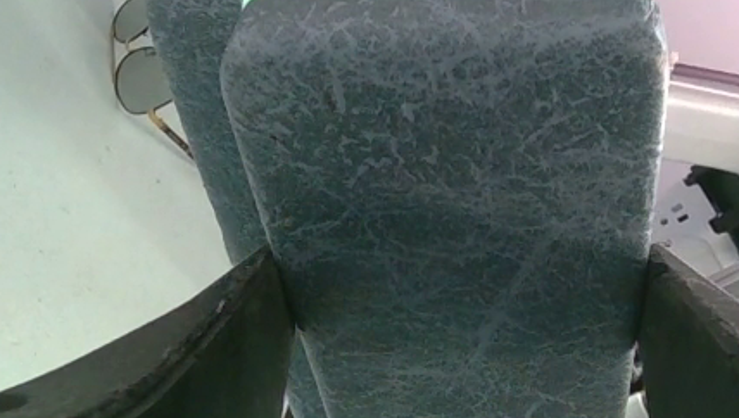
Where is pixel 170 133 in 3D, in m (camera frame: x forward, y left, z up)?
(0.595, 0.150, 0.059)

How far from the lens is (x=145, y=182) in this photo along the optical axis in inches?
21.96

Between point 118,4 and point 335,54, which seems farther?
point 118,4

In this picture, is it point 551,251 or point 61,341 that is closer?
point 551,251

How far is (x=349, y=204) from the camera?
11.6 cm

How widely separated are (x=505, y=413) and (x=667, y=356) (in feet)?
0.123

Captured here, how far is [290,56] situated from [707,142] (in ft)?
1.332

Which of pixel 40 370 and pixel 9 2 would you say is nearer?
pixel 40 370

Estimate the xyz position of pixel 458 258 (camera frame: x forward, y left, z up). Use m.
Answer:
(0.118, -0.014, -0.008)

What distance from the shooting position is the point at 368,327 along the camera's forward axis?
13.1 centimetres

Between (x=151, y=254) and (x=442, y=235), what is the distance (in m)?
0.433

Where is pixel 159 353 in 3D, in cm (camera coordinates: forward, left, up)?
(9.4, 2.4, -1.7)

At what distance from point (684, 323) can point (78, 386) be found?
7.7 cm

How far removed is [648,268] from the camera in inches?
4.82

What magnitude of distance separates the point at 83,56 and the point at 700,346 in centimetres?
54.8

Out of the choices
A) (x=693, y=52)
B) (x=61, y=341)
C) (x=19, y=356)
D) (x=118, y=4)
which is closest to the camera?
(x=19, y=356)

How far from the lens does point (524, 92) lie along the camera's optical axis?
0.325ft

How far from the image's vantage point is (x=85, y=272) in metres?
0.461

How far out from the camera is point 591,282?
11.7 centimetres

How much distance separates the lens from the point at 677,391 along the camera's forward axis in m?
0.107

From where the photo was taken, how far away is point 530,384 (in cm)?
13.3

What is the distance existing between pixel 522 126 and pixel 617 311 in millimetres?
39

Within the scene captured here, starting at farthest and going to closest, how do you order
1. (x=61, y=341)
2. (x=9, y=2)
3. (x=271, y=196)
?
(x=9, y=2)
(x=61, y=341)
(x=271, y=196)
